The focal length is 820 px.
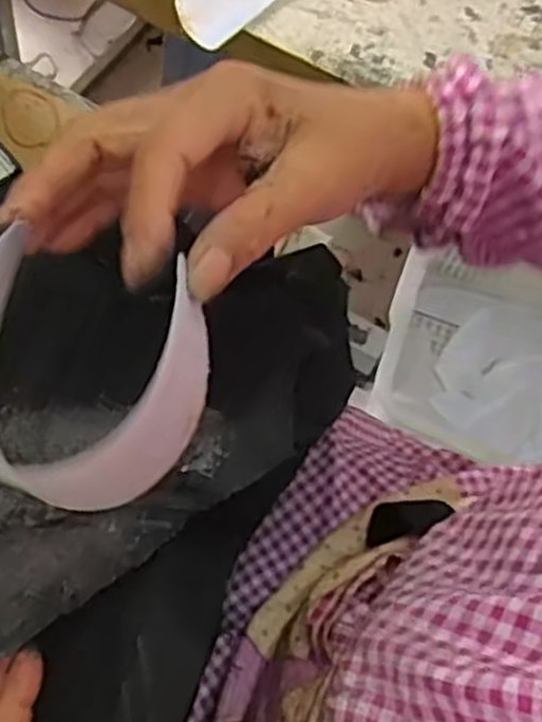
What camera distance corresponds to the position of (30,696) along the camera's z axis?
31.2 centimetres

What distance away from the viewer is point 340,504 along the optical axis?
21.39 inches

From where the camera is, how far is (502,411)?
1.245 meters

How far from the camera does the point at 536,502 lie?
12.64 inches

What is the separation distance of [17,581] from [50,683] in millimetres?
56

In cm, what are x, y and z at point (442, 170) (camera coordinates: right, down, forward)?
(6.5, -7.6, 33.3)

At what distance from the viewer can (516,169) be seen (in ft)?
1.115

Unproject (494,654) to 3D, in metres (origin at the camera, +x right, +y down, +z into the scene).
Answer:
(0.066, 0.090, 0.272)

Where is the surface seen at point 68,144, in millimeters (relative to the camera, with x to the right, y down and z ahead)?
(-73, -78, 279)

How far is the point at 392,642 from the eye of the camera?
29.5 cm

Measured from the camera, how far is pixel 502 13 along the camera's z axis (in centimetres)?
56.8

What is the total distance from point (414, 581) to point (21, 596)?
15.1 centimetres

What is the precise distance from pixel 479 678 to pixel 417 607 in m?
0.053

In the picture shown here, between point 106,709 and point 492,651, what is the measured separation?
0.171m

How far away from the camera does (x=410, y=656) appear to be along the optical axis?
284mm

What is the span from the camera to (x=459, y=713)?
26.1 cm
